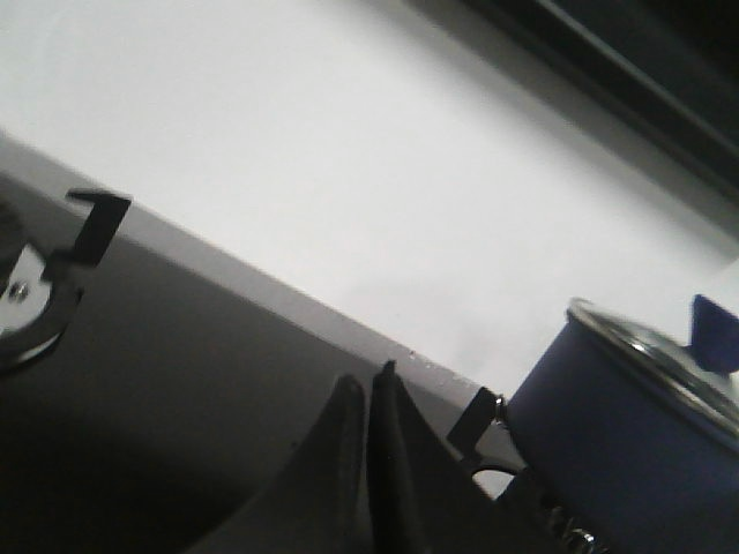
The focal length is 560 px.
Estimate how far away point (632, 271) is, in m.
0.614
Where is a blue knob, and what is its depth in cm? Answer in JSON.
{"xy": [714, 341], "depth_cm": 33.2}
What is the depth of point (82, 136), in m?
0.511
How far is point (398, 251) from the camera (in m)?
0.579
